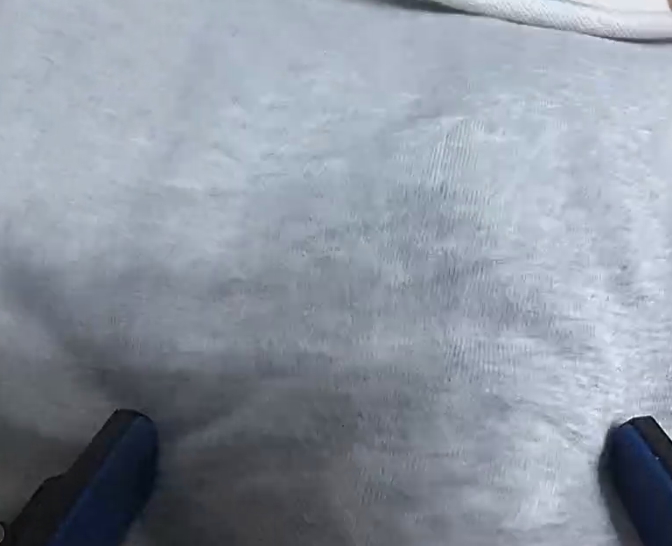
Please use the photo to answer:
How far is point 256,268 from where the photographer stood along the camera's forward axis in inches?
4.77

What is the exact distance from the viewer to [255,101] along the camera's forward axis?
0.147 m

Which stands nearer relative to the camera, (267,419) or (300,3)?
(267,419)

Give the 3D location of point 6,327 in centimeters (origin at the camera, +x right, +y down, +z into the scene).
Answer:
(-8.5, 1.4, 12.0)

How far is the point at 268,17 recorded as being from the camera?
16.5 cm

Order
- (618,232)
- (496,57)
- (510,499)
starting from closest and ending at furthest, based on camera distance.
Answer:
1. (510,499)
2. (618,232)
3. (496,57)

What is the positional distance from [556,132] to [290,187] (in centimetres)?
6.9

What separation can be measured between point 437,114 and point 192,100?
0.233 feet

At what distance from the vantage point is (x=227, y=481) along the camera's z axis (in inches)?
3.82

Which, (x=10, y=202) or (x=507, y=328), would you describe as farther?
(x=10, y=202)

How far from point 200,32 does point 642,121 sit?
14.0 centimetres

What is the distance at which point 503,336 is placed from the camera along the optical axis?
10.7 centimetres

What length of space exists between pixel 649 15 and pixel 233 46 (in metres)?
0.142

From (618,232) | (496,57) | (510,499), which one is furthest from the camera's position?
(496,57)

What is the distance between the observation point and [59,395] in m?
0.111

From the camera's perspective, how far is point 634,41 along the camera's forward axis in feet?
0.501

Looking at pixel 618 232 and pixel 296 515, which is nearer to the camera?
pixel 296 515

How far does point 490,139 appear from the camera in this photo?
0.420 ft

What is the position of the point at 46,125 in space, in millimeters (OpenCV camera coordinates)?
(-91, -45, 147)

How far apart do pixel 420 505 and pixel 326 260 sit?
0.185 ft

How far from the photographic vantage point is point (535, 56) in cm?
14.6

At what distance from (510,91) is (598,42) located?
0.047 m

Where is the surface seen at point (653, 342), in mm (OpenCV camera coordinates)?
(70, 16, 105)
